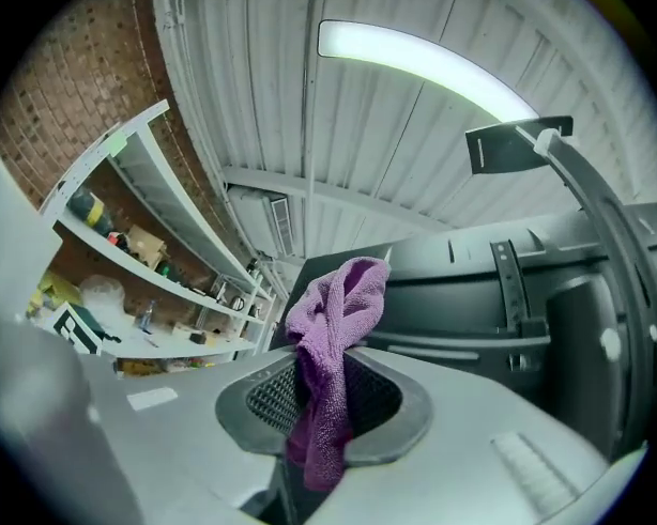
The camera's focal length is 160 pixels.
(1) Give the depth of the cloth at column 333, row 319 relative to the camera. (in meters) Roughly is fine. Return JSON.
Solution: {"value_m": 0.1}
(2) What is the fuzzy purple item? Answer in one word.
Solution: Cloth
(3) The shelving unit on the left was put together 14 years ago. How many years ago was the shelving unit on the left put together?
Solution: The shelving unit was put together 14 years ago.
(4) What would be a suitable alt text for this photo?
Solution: A wide-angle view from a gripper in a workshop-like room with a brick wall, cluttered shelves and a corrugated ceiling.
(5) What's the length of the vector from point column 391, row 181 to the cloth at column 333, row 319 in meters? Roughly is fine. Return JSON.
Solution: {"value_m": 1.7}
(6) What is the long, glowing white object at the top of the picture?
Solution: A ceiling light
